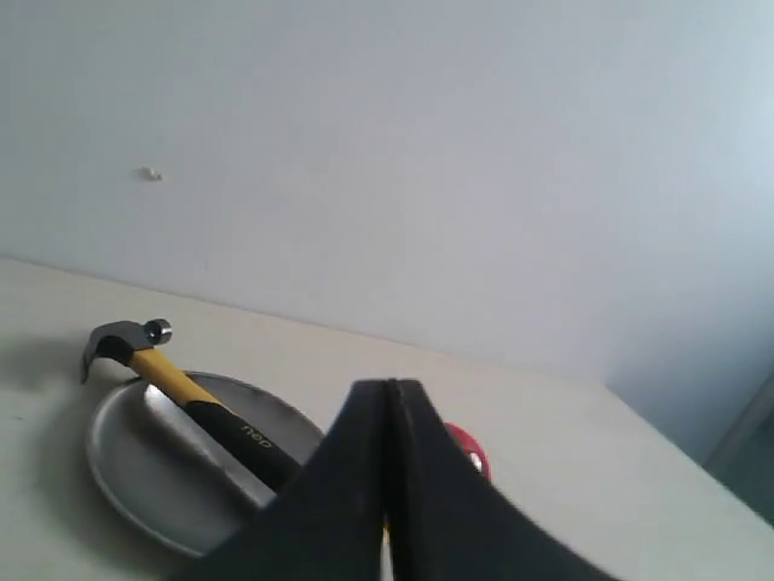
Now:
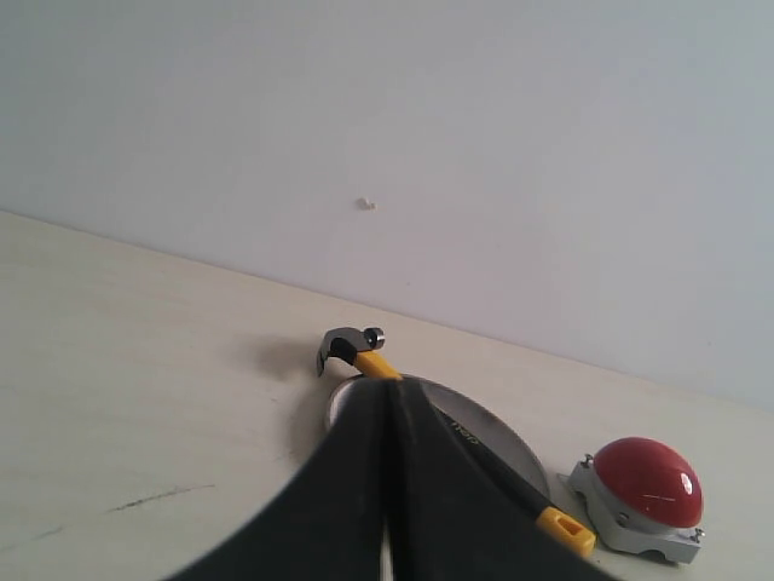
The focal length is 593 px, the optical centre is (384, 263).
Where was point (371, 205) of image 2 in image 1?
[157, 176]
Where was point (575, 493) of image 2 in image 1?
hidden
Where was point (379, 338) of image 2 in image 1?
[164, 331]
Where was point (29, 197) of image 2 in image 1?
out of view
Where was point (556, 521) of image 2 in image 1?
hidden
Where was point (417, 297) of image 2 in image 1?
[216, 281]
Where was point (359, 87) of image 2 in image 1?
[137, 40]
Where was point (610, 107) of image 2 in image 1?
[414, 89]
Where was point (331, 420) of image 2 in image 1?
[95, 436]
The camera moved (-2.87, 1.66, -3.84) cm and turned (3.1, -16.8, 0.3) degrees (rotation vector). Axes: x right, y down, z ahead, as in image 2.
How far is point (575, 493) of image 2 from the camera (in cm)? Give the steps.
In image 1: hidden, so can't triangulate
Depth ~ 54.0 cm
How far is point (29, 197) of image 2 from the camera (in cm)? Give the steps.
In image 1: out of view, so can't triangulate
Depth ~ 61.8 cm
